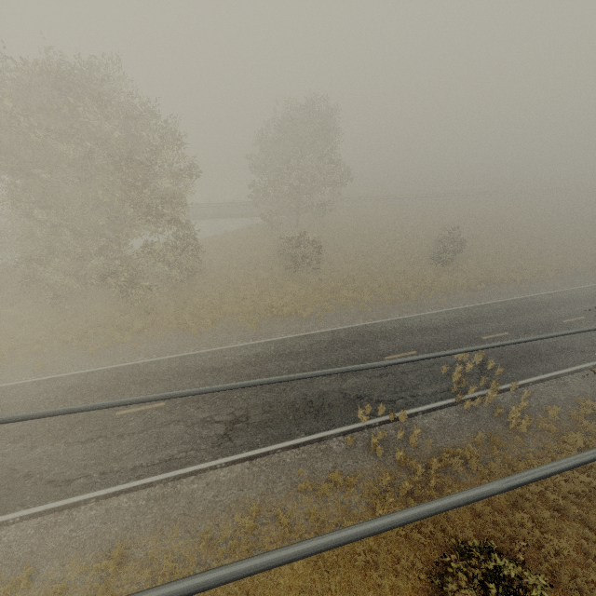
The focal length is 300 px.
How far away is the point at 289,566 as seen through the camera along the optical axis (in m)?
10.0

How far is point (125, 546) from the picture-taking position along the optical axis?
34.3 ft

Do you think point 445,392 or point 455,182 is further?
point 455,182

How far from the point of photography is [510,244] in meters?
34.7

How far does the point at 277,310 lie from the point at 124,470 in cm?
1291

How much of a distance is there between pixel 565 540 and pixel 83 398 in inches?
839

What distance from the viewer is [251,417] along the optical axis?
1460cm

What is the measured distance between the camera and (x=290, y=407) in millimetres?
15148

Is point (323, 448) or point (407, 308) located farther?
point (407, 308)

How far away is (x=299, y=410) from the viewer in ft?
49.3

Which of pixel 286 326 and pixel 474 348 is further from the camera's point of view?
pixel 286 326

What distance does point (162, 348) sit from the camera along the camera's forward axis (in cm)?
1888

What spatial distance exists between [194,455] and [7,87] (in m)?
20.1

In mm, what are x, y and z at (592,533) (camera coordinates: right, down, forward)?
(11019, 8791, 11141)

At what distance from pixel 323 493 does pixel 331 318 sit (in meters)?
11.9

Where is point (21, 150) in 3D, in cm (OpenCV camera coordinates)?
(-1400, -748, 1511)

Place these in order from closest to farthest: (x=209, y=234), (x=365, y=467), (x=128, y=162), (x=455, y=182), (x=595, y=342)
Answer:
(x=365, y=467)
(x=128, y=162)
(x=595, y=342)
(x=209, y=234)
(x=455, y=182)

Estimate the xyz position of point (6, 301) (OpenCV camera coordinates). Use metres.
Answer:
(-21.61, 0.24, 22.12)

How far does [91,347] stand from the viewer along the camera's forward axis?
59.6 feet

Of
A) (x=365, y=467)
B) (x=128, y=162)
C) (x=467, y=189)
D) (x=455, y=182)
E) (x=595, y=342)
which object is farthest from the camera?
(x=455, y=182)
